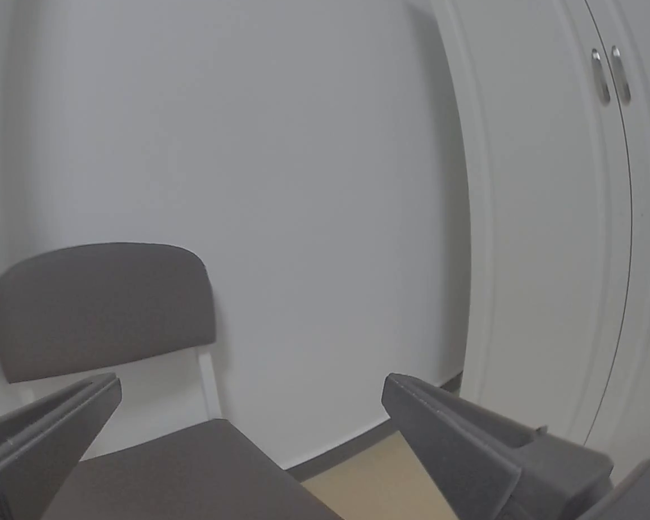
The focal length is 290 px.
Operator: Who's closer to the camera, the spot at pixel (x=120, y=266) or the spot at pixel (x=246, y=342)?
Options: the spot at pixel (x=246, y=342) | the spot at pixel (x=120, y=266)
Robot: the spot at pixel (x=120, y=266)
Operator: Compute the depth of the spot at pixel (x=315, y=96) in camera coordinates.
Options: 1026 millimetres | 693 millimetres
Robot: 693 millimetres
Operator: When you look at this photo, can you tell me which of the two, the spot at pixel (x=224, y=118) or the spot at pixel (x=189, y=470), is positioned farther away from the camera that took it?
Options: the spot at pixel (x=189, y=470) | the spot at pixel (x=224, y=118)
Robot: the spot at pixel (x=224, y=118)
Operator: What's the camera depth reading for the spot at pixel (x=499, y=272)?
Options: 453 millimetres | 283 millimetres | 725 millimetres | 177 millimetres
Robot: 725 millimetres
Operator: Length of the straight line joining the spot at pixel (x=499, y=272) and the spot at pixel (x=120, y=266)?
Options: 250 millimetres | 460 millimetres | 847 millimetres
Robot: 847 millimetres
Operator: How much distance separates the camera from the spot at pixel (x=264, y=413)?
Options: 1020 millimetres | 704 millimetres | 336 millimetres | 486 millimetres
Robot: 704 millimetres
